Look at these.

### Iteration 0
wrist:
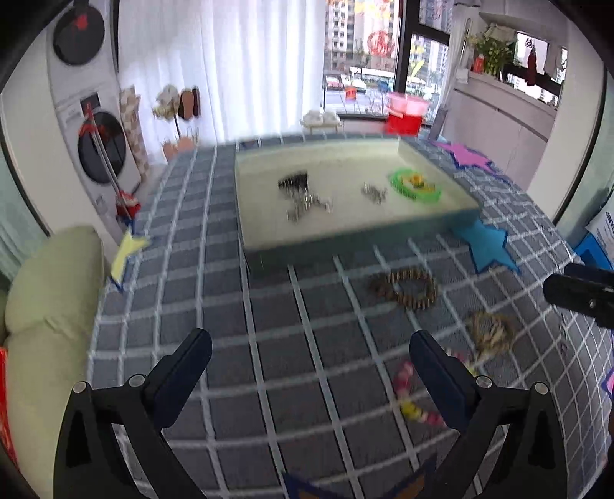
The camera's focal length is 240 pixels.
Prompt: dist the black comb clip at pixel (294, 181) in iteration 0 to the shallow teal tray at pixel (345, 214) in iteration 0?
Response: 7.8 cm


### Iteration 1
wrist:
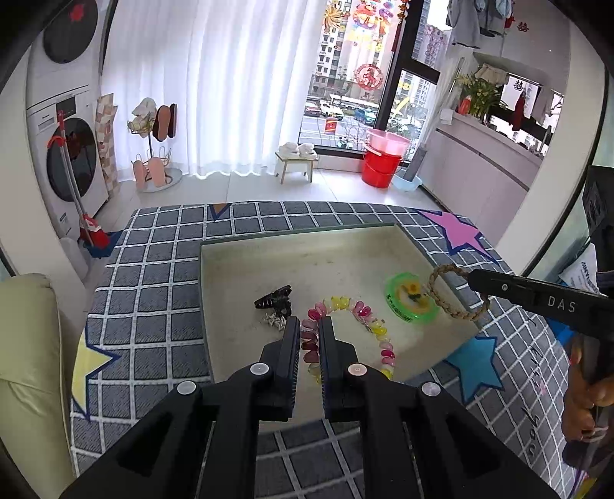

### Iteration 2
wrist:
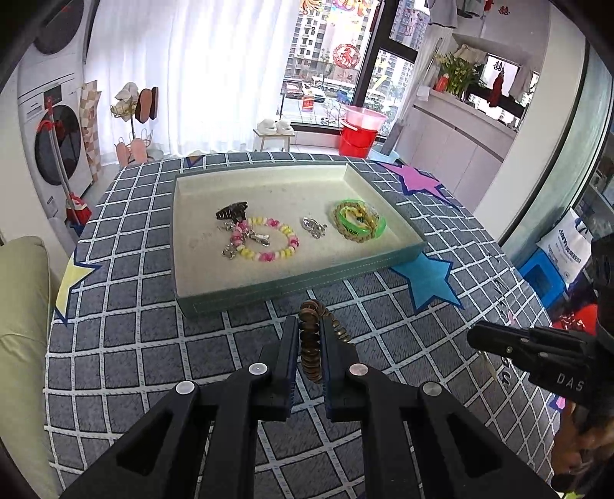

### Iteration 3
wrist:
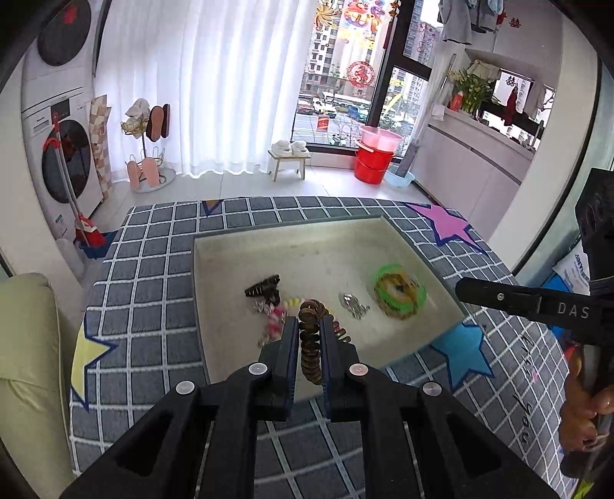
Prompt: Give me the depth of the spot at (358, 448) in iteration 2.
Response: 13.9 cm

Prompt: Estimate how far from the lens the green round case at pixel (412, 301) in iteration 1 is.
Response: 28.0 cm

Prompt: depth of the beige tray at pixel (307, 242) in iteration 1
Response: 30.9 cm

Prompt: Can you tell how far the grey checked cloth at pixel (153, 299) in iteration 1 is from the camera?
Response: 22.4 cm

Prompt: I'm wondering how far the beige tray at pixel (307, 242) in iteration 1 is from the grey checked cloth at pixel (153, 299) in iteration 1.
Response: 20.5 cm

